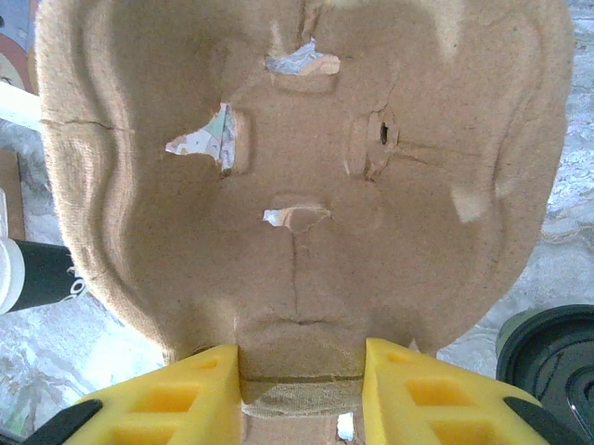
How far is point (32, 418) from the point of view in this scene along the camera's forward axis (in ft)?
1.532

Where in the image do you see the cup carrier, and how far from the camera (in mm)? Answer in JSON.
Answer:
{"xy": [306, 185], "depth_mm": 112}

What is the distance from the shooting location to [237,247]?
0.102 metres

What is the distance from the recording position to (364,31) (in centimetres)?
8.5

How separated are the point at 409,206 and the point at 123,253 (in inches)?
2.90

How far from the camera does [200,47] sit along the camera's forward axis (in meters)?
0.089

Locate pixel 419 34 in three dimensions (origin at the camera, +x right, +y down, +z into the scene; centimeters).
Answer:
(2.8, -4.3, 8.1)

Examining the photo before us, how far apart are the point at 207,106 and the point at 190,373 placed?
6.7 centimetres

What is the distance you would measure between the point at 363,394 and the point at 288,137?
73mm

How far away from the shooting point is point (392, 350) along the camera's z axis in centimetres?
8.2

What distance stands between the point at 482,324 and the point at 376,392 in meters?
0.275

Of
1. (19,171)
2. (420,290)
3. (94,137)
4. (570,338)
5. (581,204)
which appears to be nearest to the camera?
(94,137)

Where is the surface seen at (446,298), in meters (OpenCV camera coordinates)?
(0.037, 0.019, 0.090)

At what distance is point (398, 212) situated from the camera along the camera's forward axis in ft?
0.339

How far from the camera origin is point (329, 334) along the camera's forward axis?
0.288 feet

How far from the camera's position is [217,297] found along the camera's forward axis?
90mm

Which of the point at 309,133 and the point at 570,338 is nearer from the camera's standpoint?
the point at 309,133

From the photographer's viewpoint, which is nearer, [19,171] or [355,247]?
[355,247]
